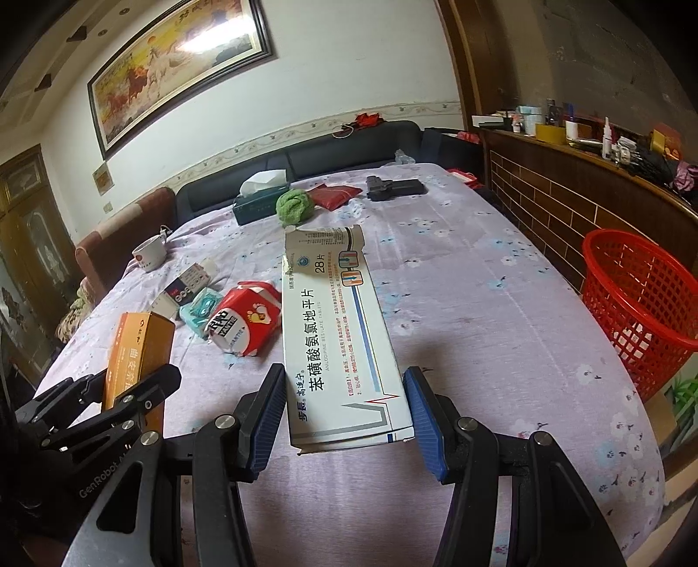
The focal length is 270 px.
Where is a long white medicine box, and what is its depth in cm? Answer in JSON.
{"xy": [336, 323], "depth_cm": 12.7}
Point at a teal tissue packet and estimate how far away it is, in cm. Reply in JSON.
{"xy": [201, 310], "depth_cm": 29.6}
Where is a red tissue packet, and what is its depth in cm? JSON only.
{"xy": [244, 319], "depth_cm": 23.9}
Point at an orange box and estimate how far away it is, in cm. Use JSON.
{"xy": [140, 345], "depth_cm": 12.8}
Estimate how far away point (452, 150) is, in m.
1.087
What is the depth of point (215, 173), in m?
1.606
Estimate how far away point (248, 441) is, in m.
0.068
